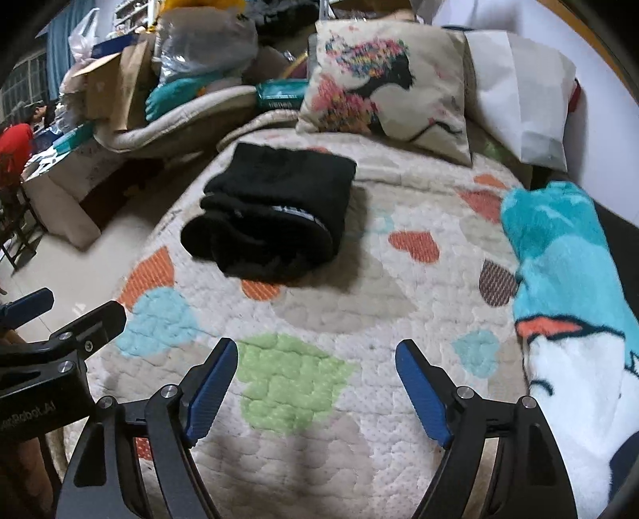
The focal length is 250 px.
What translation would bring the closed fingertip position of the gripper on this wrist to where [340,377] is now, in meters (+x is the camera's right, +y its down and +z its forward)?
(0.018, 0.043, 0.048)

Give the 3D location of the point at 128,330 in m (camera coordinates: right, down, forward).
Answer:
(-0.189, 0.056, 0.191)

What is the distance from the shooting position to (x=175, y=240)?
0.273 metres

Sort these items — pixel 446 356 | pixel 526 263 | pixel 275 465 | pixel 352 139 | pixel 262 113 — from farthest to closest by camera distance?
pixel 262 113
pixel 352 139
pixel 526 263
pixel 446 356
pixel 275 465

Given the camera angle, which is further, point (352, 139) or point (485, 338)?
point (352, 139)

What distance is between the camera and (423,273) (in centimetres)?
24.9

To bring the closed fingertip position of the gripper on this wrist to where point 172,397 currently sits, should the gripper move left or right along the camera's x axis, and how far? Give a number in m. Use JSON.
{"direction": "left", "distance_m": 0.052}

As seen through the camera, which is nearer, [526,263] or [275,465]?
[275,465]

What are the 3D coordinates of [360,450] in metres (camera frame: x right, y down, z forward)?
(0.031, 0.123, 0.138)

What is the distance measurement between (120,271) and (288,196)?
0.846m

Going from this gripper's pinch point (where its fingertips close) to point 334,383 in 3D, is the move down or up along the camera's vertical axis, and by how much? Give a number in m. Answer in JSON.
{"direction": "down", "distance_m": 0.046}

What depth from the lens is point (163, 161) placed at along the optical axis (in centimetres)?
118.2

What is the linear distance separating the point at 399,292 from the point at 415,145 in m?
0.361

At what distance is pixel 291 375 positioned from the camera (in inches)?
6.98

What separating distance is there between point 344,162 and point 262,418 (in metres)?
0.294

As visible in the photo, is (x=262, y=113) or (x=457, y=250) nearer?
(x=457, y=250)

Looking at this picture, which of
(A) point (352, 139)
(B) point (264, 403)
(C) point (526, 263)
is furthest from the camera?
(A) point (352, 139)

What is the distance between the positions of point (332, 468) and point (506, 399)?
0.539 feet

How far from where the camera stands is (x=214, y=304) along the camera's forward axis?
216 mm

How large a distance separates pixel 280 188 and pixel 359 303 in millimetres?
132

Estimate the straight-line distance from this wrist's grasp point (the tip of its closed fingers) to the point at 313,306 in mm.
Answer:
93

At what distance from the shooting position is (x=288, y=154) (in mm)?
299

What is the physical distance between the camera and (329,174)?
25.4cm

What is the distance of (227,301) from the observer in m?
0.219

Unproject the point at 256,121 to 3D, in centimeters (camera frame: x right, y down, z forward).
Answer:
(-14.8, -38.4, 51.4)

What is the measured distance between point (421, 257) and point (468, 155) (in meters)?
0.323

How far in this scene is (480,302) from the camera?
0.730 feet
